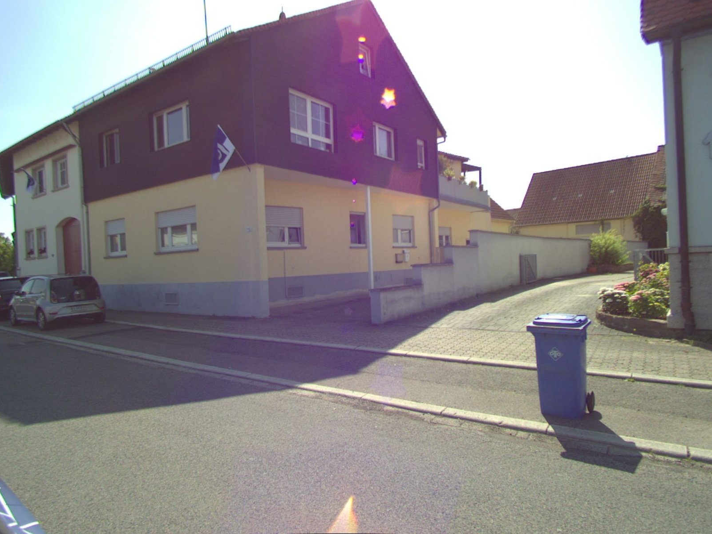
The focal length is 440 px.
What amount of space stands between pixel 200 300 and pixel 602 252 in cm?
2231

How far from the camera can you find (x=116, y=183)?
15.8 meters

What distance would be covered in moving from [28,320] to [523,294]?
14972mm

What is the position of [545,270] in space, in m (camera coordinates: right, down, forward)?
(8.98, 0.16, 21.28)

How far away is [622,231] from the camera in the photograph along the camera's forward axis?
38183 mm

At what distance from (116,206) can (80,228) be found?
2688 mm

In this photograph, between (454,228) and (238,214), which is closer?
(238,214)

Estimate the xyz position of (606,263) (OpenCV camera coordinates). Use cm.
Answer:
(1423, -18, 2558)

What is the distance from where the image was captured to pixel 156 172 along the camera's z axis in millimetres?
14437

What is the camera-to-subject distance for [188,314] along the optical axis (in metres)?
13.7

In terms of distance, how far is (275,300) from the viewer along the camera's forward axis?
1431 centimetres

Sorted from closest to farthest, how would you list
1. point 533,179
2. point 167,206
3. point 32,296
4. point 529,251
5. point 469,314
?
point 469,314
point 32,296
point 167,206
point 529,251
point 533,179

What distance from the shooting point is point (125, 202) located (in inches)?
616

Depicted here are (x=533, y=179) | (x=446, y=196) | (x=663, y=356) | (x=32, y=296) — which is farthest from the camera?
(x=533, y=179)

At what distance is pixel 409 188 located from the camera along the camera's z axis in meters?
18.4

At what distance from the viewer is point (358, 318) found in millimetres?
11337

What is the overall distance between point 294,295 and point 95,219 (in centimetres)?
875

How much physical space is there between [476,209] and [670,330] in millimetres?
18517

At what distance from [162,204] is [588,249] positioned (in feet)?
74.6

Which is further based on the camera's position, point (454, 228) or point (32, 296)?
point (454, 228)

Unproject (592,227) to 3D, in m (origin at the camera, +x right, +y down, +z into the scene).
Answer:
(20.88, -3.39, 39.71)

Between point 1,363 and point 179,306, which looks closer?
point 1,363

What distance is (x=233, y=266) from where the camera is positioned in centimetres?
1254
